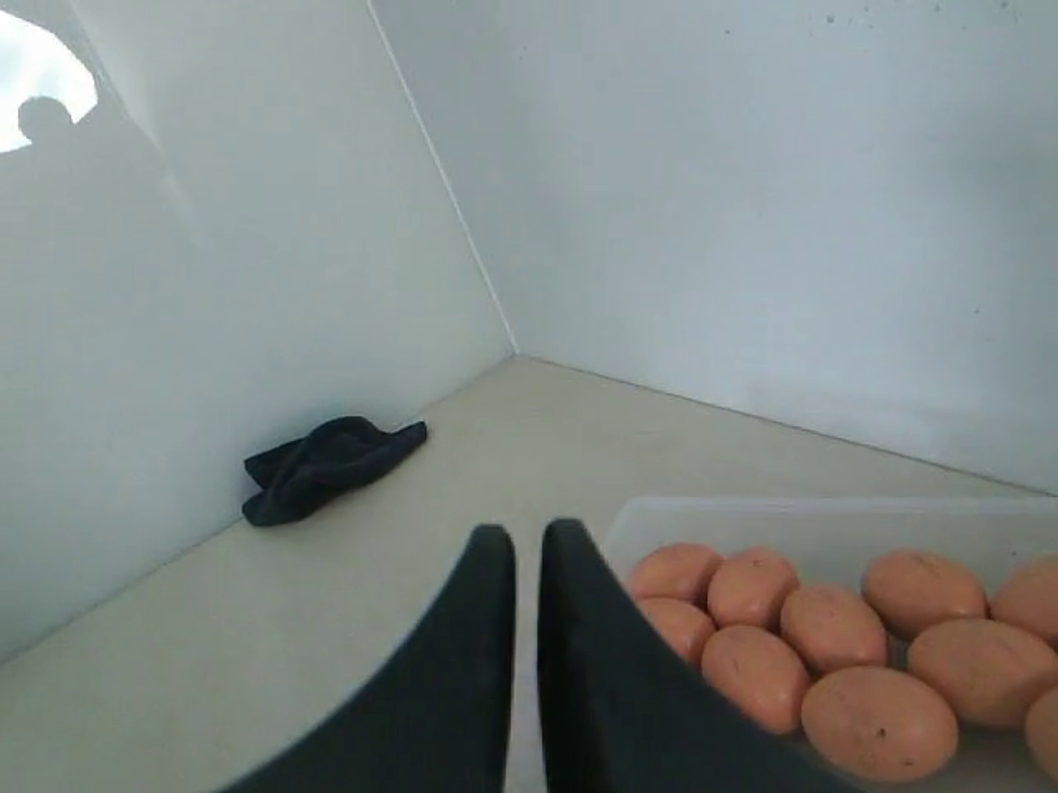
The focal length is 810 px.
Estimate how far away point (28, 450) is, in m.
0.804
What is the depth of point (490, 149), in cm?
83.1
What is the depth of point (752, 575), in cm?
41.8
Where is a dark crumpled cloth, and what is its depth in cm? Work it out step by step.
Pixel: (323, 465)
Opposite edges: (243, 503), (420, 421)
Size in pixels = sqrt((420 - 243)^2 + (503 - 421)^2) = 195 px
Actual size: about 21.2 cm
Distance from the camera = focal length * actual size / size in pixels = 810 * 21.2 / 195 = 88.1 cm
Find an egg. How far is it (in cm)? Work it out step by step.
Pixel: (827, 653)
Opposite edges: (783, 634), (879, 620)
Size in pixels = sqrt((879 - 783)^2 + (634 - 620)^2) = 97 px
Actual size: about 4.3 cm
Distance from the camera = focal length * actual size / size in pixels = 810 * 4.3 / 97 = 35.9 cm
